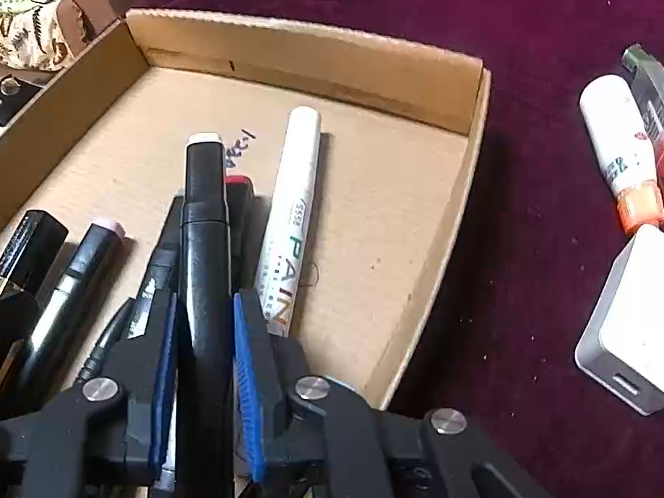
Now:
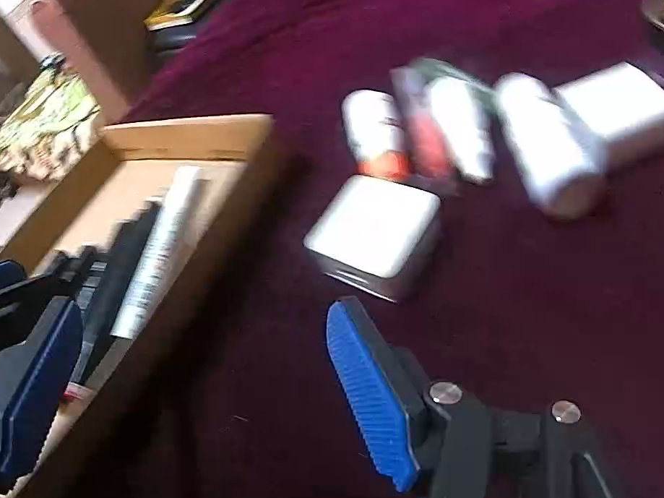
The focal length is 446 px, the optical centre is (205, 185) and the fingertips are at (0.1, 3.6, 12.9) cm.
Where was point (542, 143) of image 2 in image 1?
out of view
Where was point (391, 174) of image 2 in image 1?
[658, 220]
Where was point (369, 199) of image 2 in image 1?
[658, 265]
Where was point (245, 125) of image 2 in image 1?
[447, 68]
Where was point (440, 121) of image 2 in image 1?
out of view
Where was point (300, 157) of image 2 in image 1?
[500, 143]
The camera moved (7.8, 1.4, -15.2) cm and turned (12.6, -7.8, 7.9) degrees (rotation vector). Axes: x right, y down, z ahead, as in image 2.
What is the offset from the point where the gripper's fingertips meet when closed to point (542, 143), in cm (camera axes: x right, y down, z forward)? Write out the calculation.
In image 1: out of view, so can't triangulate
Depth by eye ≈ 16.2 cm
Right of the camera ≈ 15.6 cm
Down from the camera ≈ -1.9 cm
From the fingertips = (right, down, depth) - fingertips = (15.6, -1.9, 16.2) - (0.1, 3.6, 12.9) = (15.5, -5.5, 3.3) cm
Between the fingers? no
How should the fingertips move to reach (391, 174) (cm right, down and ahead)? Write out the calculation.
In image 1: (658, 220)
Lens distortion: too large to triangulate
Depth by eye ≈ 22.5 cm
Right of the camera ≈ 10.0 cm
Down from the camera ≈ -0.6 cm
From the fingertips = (right, down, depth) - fingertips = (10.0, -0.6, 22.5) - (0.1, 3.6, 12.9) = (9.9, -4.2, 9.6) cm
Between the fingers? no
